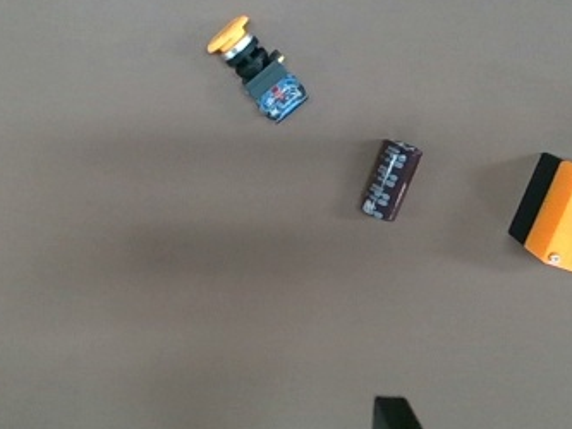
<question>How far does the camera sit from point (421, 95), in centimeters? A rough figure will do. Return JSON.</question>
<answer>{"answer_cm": 54}</answer>
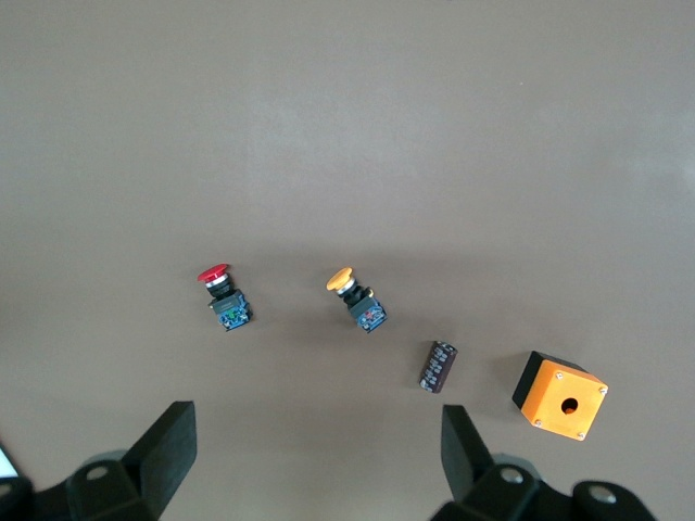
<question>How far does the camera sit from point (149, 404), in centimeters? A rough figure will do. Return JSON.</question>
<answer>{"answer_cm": 56}</answer>
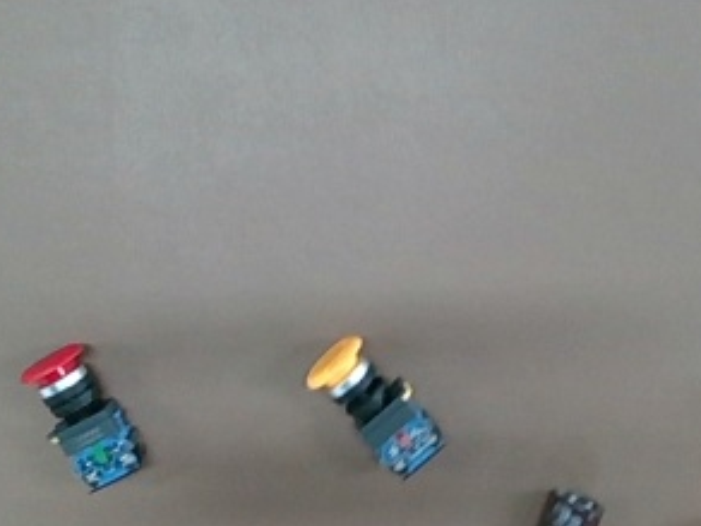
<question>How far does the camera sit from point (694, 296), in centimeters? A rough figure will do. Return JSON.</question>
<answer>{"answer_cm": 54}</answer>
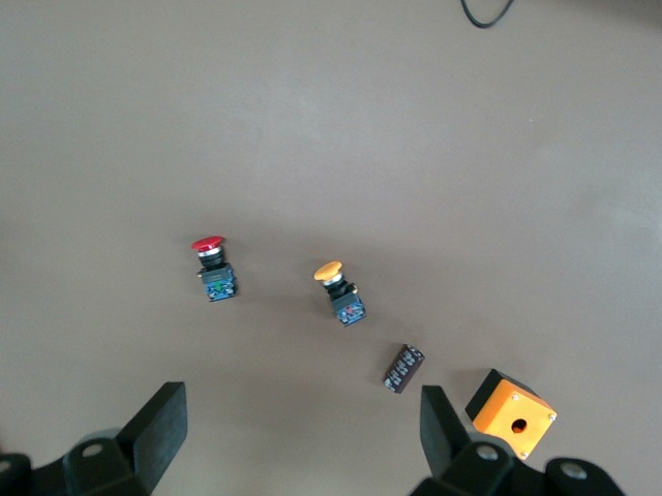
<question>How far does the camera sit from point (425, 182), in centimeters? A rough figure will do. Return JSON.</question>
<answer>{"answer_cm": 51}</answer>
